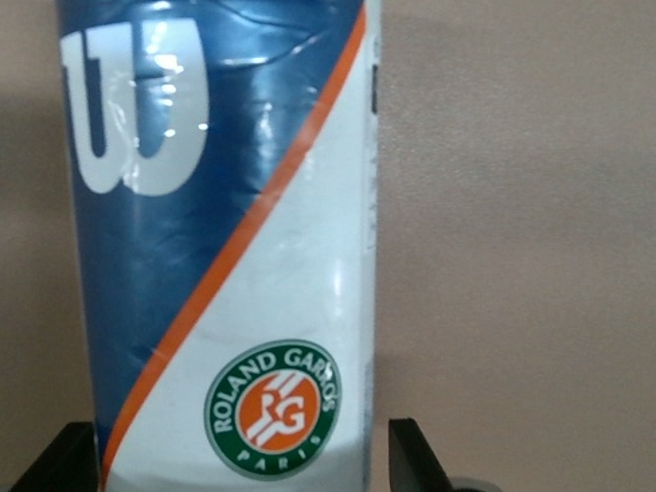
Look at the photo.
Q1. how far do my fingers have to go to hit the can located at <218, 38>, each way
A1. Approximately 0 mm to the left, 104 mm up and 59 mm back.

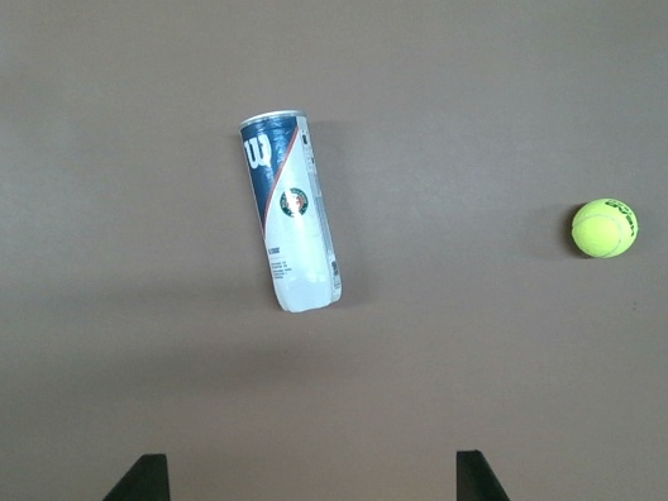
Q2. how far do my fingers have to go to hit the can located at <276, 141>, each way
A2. Approximately 57 mm to the left, 163 mm up and 358 mm forward.

